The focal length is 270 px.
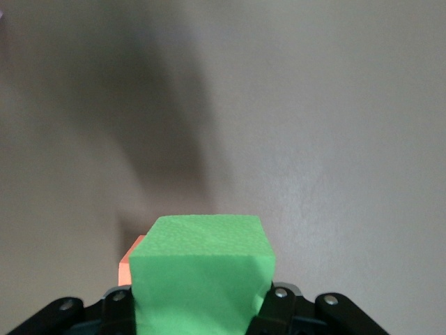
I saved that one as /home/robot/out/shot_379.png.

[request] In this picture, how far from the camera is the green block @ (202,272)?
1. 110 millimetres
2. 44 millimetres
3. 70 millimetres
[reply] 1. 110 millimetres
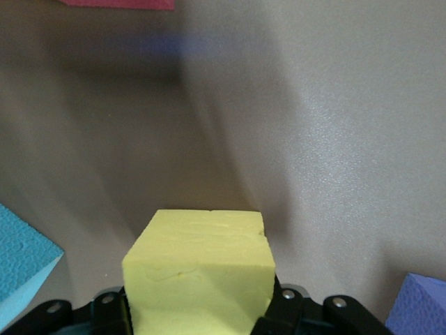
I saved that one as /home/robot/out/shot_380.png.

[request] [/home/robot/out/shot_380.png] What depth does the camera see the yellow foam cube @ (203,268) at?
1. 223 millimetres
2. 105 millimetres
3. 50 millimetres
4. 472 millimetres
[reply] 2. 105 millimetres
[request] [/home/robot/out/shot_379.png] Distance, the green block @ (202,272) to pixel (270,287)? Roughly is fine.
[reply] 32 millimetres.
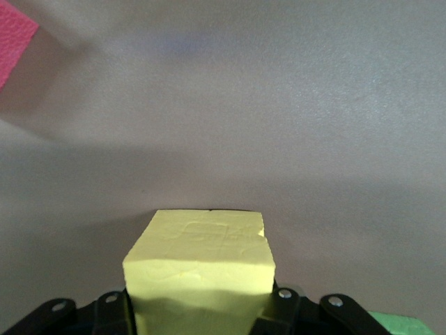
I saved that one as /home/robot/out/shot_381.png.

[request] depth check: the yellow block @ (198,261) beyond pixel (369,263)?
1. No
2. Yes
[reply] 1. No
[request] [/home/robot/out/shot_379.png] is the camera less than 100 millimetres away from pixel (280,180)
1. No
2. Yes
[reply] 1. No
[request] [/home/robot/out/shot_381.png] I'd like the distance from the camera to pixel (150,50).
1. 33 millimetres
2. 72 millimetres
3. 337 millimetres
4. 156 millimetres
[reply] 4. 156 millimetres
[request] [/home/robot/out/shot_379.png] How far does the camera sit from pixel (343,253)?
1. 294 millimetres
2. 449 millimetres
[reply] 1. 294 millimetres
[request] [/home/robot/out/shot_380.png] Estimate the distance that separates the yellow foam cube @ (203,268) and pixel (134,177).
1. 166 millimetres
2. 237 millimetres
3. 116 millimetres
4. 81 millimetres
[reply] 4. 81 millimetres
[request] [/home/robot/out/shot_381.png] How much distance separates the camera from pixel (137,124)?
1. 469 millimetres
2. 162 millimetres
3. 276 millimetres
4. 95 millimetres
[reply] 2. 162 millimetres
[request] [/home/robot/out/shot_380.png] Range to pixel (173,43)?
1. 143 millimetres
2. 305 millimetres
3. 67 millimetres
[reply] 1. 143 millimetres
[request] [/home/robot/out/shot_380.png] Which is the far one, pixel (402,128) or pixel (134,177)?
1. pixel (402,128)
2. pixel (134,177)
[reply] 2. pixel (134,177)
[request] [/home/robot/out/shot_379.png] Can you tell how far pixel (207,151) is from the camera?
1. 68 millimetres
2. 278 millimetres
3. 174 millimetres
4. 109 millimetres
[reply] 2. 278 millimetres
